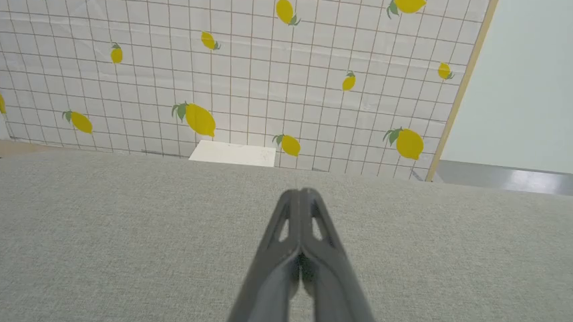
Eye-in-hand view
From the camera's point of view, is the spot at pixel (x=189, y=148) more than 1.6 m away? Yes or no?
No.
Is the spot at pixel (x=333, y=86) or the spot at pixel (x=463, y=220) the nearer one?
The spot at pixel (x=463, y=220).
Between the spot at pixel (x=67, y=241) and the spot at pixel (x=62, y=201), how much farther out is the latter in meters?
0.052 m.
Does the spot at pixel (x=410, y=318) lie beyond 0.6 m of the camera? Yes or no?
No.
